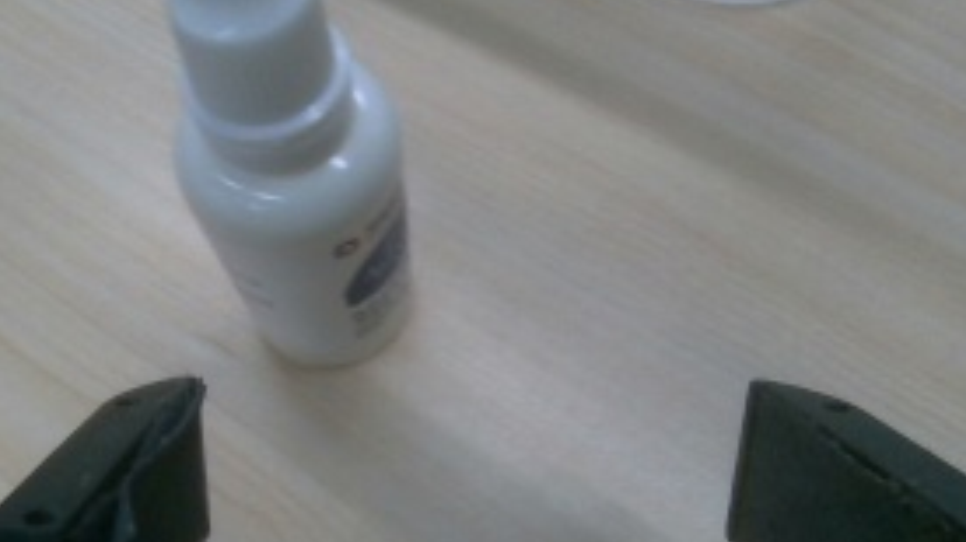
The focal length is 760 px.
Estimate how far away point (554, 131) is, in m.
0.16
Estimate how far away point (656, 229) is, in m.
0.15
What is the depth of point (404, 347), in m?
0.14
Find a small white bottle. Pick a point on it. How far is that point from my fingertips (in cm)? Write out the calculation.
Where the fingertips would meet: pixel (457, 428), depth ≈ 11.2 cm
Small white bottle: pixel (288, 134), depth ≈ 8.8 cm
Forward = object depth - fingertip depth = 8.8 - 11.2 = -2.4 cm
Right of the fingertips ≈ -2.1 cm
Down from the fingertips ≈ -3.6 cm
Straight-line distance = √(forward² + right² + down²) = √((-2.4)² + (-2.1)² + (-3.6)²) = 4.8 cm
